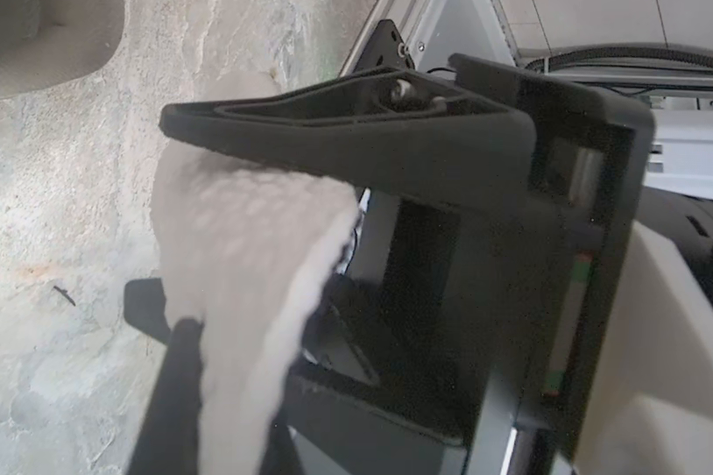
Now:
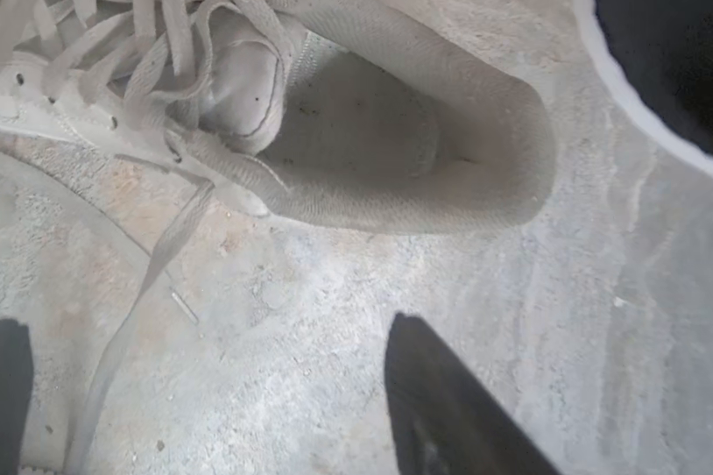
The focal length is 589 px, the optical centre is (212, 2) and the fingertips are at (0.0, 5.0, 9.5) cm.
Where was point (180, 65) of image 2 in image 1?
out of view
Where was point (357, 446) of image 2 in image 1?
out of view
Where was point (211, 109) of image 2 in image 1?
out of view
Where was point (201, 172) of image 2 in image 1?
out of view
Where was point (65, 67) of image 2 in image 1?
out of view
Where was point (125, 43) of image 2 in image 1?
out of view
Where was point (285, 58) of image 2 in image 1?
out of view
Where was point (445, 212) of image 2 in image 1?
[38, 71]
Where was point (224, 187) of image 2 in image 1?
out of view
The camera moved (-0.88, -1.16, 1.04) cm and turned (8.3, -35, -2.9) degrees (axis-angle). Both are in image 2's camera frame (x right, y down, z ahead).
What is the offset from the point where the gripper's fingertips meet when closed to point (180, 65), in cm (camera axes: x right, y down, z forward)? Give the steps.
In image 1: out of view, so can't triangulate
Depth ≈ 18.3 cm
Right of the camera ≈ -1.0 cm
Down from the camera ≈ 1.8 cm
Offset = (right, down, depth) - fingertips = (-1.0, 1.8, 18.3) - (0.0, 5.0, 9.5) = (-1.0, -3.2, 8.8) cm
Between the fingers? no
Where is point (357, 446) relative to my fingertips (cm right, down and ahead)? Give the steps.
In image 1: out of view, so can't triangulate
Depth ≈ 27.5 cm
Right of the camera ≈ 6.9 cm
Down from the camera ≈ 19.4 cm
Offset = (right, down, depth) - fingertips = (6.9, 19.4, 27.5) - (0.0, 5.0, 9.5) = (6.9, 14.4, 18.0) cm
Between the fingers? no
